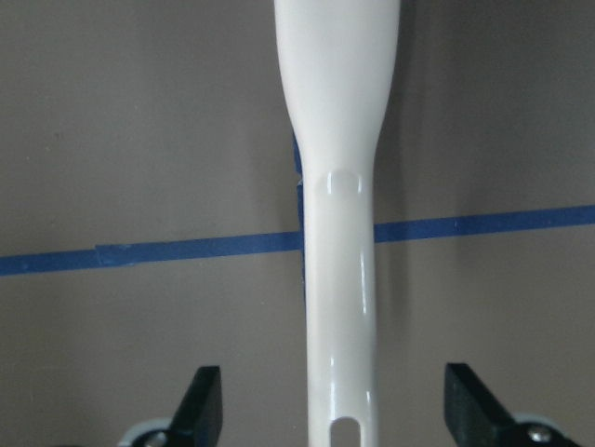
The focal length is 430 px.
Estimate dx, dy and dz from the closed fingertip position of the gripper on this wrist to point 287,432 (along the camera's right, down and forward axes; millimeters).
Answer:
(-20, 61, 85)

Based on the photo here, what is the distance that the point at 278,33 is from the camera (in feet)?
0.440

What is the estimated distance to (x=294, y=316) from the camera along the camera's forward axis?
0.221 metres

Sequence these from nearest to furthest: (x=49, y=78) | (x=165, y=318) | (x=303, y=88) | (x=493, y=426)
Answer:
(x=493, y=426)
(x=303, y=88)
(x=49, y=78)
(x=165, y=318)

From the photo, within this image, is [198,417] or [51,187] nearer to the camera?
[198,417]

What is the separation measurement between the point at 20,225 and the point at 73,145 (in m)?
0.048

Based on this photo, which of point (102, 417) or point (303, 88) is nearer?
point (303, 88)

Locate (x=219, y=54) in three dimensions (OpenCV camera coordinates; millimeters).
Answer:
(-35, -69, 180)

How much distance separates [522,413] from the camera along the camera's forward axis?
0.813 ft

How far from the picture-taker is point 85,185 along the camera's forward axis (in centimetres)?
19.5

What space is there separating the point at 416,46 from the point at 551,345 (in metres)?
0.175

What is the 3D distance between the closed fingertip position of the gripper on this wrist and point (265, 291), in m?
0.068

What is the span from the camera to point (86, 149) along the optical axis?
190 mm

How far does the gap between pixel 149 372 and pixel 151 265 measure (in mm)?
62

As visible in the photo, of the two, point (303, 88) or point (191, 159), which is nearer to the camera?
point (303, 88)

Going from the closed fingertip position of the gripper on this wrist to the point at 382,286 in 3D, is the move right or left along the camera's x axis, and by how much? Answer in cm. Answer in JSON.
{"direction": "right", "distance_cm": 3.0}

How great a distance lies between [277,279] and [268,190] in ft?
0.151

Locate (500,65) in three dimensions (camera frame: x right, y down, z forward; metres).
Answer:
(0.086, -0.067, 0.187)

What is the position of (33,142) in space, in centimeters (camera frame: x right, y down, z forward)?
(-11.8, -3.4, 18.7)

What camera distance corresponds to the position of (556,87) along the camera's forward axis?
0.191 m

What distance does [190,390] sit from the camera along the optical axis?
13.0 centimetres

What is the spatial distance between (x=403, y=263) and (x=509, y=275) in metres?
0.056

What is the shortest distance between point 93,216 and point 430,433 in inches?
8.62

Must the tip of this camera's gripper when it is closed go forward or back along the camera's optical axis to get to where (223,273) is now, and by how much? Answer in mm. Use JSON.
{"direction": "forward", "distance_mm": 52}

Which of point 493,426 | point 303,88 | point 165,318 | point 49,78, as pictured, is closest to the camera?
point 493,426

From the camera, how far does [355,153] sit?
0.459 feet

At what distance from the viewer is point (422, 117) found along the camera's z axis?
0.631 ft
